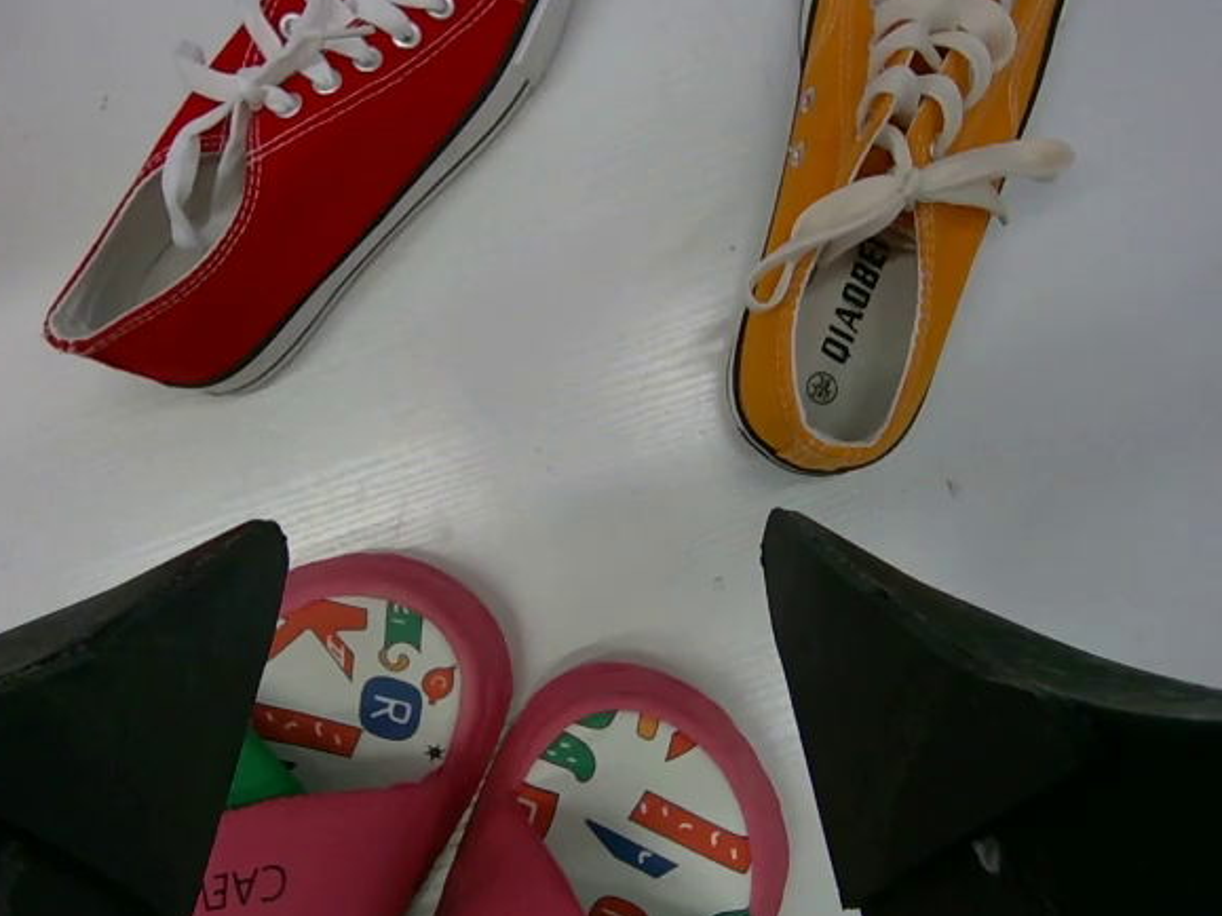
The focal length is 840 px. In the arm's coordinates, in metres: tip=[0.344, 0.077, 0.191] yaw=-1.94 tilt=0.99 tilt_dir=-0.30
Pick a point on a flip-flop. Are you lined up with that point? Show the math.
Flip-flop: pixel (627, 811)
Spot straight below the gripper: (587, 530)
Error right in the picture ~ 0.014 m
Error up in the picture ~ -0.092 m
Picture right, in the arm's axes = (cos(yaw), sin(yaw)) = (cos(-1.94), sin(-1.94)) = (-0.361, -0.933)
Picture up, in the arm's axes = (-sin(yaw), cos(yaw)) = (0.933, -0.361)
Move = error right * picture right + error up * picture up = 0.014 * (-0.361, -0.933) + (-0.092) * (0.933, -0.361) = (-0.091, 0.020) m
Goal = tip + move = (0.344, 0.077) + (-0.091, 0.020) = (0.253, 0.097) m
Distance to move = sqrt((-0.091)**2 + 0.020**2) = 0.093 m
Lined up (within 0.02 m)? 0.093 >= 0.02, so no
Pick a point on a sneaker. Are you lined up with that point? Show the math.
Sneaker: pixel (389, 43)
Spot straight below the gripper: (587, 530)
Error right in the picture ~ -0.059 m
Error up in the picture ~ 0.161 m
Picture right, in the arm's axes = (cos(yaw), sin(yaw)) = (cos(-1.94), sin(-1.94)) = (-0.361, -0.933)
Picture up, in the arm's axes = (-sin(yaw), cos(yaw)) = (0.933, -0.361)
Move = error right * picture right + error up * picture up = -0.059 * (-0.361, -0.933) + 0.161 * (0.933, -0.361) = (0.172, -0.003) m
Goal = tip + move = (0.344, 0.077) + (0.172, -0.003) = (0.516, 0.074) m
Distance to move = sqrt(0.172**2 + (-0.003)**2) = 0.172 m
Lined up (within 0.02 m)? 0.172 >= 0.02, so no
